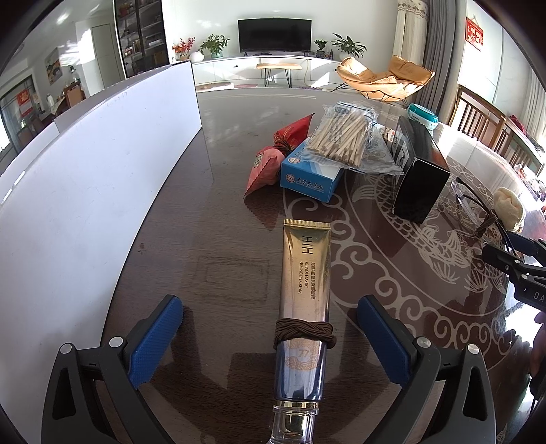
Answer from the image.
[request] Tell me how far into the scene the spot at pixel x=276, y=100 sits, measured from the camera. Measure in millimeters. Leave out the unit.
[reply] 321
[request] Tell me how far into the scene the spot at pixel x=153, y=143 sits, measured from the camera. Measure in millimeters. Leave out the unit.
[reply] 149
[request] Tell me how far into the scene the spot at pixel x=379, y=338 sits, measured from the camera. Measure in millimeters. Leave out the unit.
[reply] 77
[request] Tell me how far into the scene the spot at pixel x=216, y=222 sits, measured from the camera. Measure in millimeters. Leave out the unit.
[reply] 151
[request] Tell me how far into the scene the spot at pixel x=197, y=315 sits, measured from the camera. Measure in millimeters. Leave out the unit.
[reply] 110
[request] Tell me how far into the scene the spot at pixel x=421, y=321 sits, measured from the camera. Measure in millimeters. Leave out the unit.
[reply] 101
